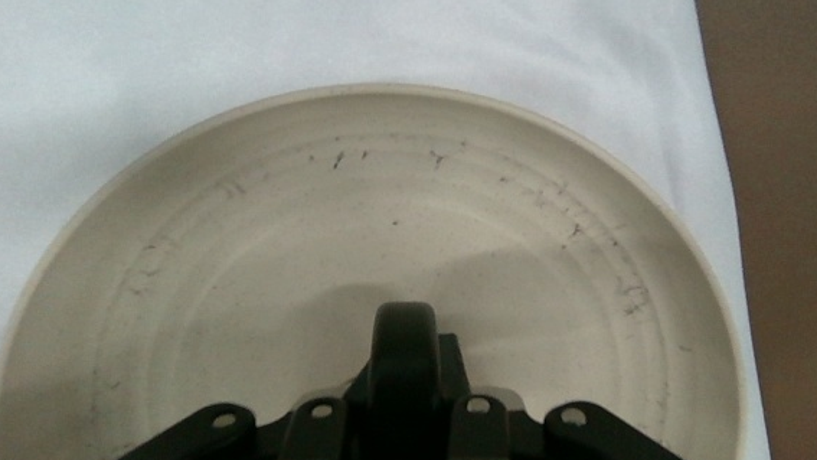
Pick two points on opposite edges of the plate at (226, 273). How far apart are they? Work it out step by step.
Physical size ≈ 20.5 cm
Edge pixels: (22, 300), (713, 279)
Apparent size = sqrt((713 - 22)^2 + (300 - 279)^2) = 691 px
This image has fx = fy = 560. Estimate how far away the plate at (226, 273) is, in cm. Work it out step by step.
Distance from the camera = focal length * physical size / apparent size = 560 * 20.5 / 691 = 16.6 cm
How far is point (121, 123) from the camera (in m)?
0.173
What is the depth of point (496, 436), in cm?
10.7
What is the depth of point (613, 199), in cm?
18.2
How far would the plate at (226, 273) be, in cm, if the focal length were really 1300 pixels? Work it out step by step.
Distance from the camera = focal length * physical size / apparent size = 1300 * 20.5 / 691 = 38.6 cm
